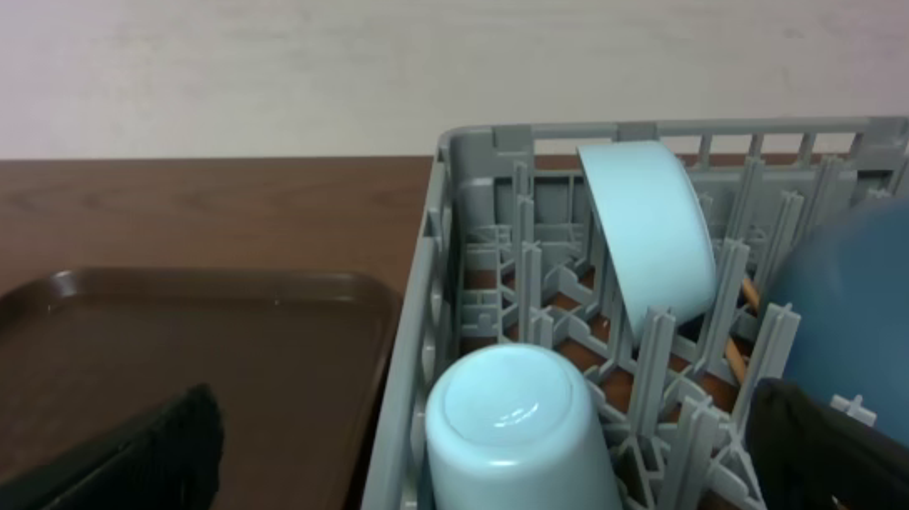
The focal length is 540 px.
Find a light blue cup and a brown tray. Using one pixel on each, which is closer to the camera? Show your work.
Light blue cup: at (519, 459), depth ≈ 15.9 cm
Brown tray: at (100, 339), depth ≈ 36.5 cm
Depths: 15.9 < 36.5
Closer to the camera: light blue cup
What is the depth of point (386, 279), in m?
0.419
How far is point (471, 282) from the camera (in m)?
0.397
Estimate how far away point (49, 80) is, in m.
0.606
